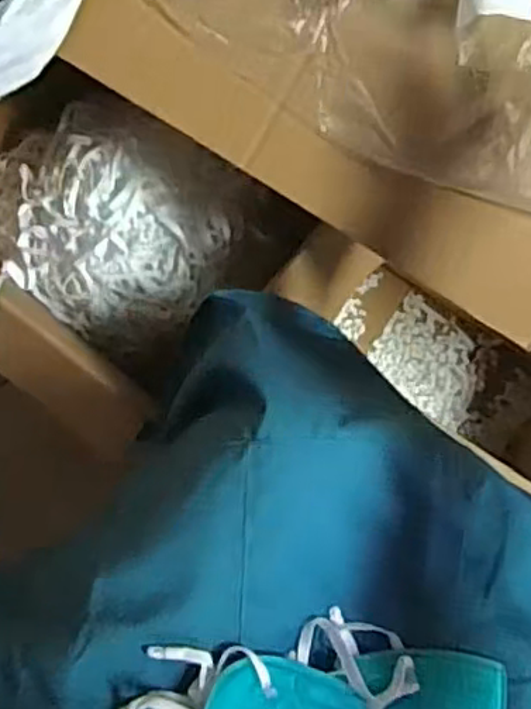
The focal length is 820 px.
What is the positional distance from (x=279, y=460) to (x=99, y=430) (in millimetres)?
294

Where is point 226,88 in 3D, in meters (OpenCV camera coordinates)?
(-0.027, -0.180, 0.564)

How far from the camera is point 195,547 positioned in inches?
19.37

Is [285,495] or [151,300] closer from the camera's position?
[285,495]

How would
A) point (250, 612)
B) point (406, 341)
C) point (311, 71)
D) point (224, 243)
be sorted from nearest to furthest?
point (250, 612)
point (311, 71)
point (224, 243)
point (406, 341)

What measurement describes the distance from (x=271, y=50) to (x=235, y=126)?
5.5 cm

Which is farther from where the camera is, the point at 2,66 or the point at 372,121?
the point at 372,121

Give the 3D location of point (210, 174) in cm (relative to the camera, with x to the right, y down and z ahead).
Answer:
(-5.1, -16.6, 76.6)

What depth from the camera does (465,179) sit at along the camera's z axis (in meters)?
0.55

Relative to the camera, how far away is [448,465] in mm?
532

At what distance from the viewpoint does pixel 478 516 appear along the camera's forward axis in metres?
0.53

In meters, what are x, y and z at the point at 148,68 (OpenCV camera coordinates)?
(-0.079, -0.193, 0.562)

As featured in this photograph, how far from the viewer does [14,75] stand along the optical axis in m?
0.51

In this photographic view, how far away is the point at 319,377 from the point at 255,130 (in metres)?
0.17

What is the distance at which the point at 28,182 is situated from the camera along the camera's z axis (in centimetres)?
78.6

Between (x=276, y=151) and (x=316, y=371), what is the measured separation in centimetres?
15.4

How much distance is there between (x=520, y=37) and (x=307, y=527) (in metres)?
0.33

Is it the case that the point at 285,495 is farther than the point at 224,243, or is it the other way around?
the point at 224,243

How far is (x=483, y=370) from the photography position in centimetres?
103.9

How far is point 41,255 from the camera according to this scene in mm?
786

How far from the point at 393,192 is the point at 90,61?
22.2 cm

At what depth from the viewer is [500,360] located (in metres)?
1.04

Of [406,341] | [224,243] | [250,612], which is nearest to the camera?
[250,612]
